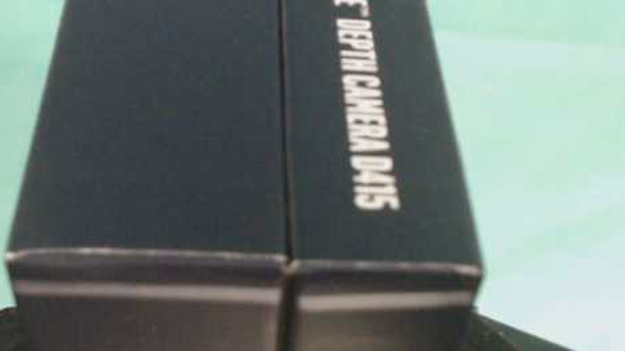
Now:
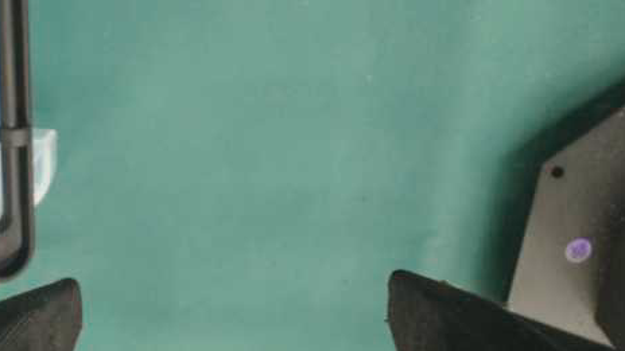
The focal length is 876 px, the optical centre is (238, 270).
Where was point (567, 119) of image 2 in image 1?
out of view
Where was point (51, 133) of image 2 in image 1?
out of view
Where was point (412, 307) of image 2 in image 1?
on the gripper
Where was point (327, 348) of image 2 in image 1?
out of view
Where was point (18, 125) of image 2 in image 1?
out of view
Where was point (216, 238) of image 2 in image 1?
out of view
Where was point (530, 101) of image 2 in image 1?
out of view
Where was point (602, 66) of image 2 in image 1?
out of view
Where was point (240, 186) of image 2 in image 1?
out of view
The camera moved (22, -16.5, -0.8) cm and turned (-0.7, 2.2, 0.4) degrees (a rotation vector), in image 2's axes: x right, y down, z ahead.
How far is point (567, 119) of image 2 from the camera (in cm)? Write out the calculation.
Match in image 1: out of view, so can't triangulate
Depth ≈ 35.7 cm
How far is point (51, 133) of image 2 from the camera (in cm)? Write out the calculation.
Match in image 1: out of view, so can't triangulate
Depth ≈ 35.5 cm
